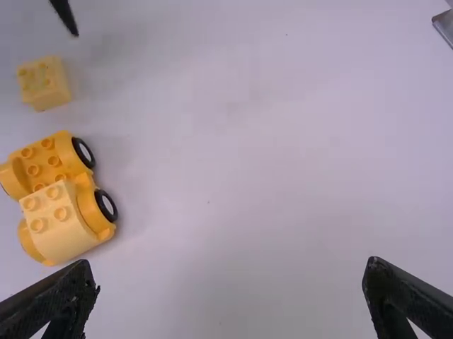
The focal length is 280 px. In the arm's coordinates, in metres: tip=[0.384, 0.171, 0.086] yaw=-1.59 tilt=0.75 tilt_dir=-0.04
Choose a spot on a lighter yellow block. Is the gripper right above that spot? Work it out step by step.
Lighter yellow block: pixel (43, 81)
Going straight down, the gripper lands at: (226, 264)
Gap right in the image ≈ -0.153 m
Gap up in the image ≈ 0.146 m
Image right, in the arm's axes = (cos(yaw), sin(yaw)) = (cos(-1.59), sin(-1.59)) = (-0.019, -1.000)
Image up, in the arm's axes = (-sin(yaw), cos(yaw)) = (1.000, -0.019)
Move = gap right * image right + gap up * image up = -0.153 * (-0.019, -1.000) + 0.146 * (1.000, -0.019) = (0.149, 0.150) m
New position = tip + move = (0.384, 0.171) + (0.149, 0.150) = (0.533, 0.321) m
Distance to move = sqrt(0.149^2 + 0.150^2) = 0.211 m
Lined up (within 0.02 m)? 0.211 >= 0.02, so no
